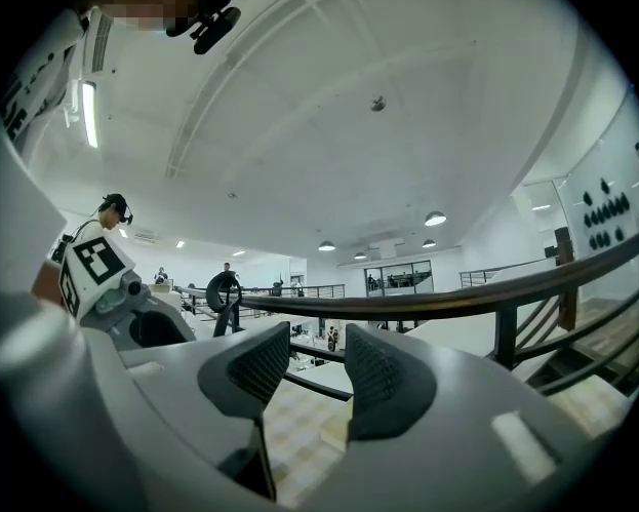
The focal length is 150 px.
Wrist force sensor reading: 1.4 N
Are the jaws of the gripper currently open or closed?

They are open.

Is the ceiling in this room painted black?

No, it is not.

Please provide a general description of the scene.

The view shows a bright, spacious indoor area with a white ceiling, hanging lamps and a curved railing running across the view. A person wearing a dark cap stands at the left near a device bearing a black-and-white square marker, and other people are visible in the background. Below the railing, a surface with a pale checked pattern can be seen.

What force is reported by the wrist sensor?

The wrist sensor reports a force of 1.4 N.

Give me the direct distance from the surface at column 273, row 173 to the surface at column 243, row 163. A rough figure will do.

0.6 m

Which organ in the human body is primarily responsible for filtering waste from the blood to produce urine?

The kidneys filter waste from the blood to produce urine.

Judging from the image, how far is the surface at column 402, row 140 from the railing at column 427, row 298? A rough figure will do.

3.0 m

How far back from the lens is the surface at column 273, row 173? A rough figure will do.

3.0 m

